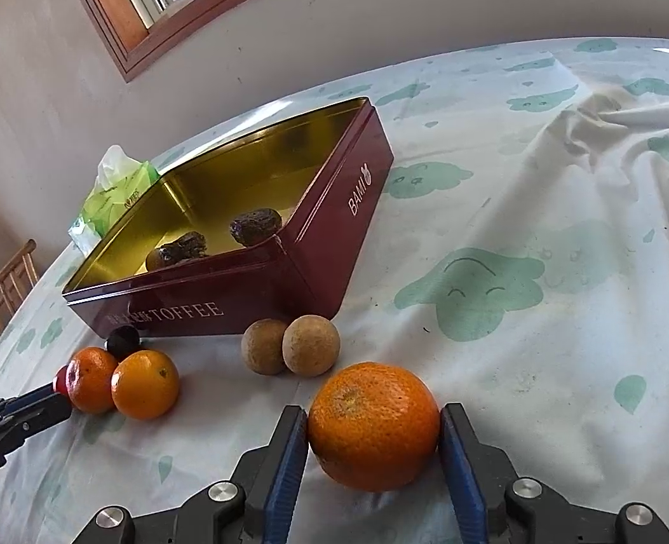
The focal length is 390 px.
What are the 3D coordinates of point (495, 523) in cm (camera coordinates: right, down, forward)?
(3.2, 5.0, 6.2)

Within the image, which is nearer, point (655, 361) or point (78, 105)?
point (655, 361)

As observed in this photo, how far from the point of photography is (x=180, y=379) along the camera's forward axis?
0.650 feet

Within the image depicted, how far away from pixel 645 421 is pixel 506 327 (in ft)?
0.21

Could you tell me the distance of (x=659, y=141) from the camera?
0.583ft

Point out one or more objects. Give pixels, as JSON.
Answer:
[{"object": "wooden chair", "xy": [6, 285]}]

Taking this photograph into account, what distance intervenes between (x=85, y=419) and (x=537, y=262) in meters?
0.28

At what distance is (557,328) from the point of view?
12.5cm

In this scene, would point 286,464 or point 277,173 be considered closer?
point 286,464

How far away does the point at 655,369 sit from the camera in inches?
3.47

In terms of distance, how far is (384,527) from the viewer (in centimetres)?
10.1

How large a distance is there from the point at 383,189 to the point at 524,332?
15.2 cm

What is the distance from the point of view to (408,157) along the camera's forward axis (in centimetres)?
27.8

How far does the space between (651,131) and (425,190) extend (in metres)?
0.17

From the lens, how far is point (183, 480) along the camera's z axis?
5.72 inches

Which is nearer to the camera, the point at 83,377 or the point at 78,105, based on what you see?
the point at 83,377

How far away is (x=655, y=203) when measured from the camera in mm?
140

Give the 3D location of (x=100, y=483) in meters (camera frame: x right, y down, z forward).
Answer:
(-0.135, 0.111, 0.166)
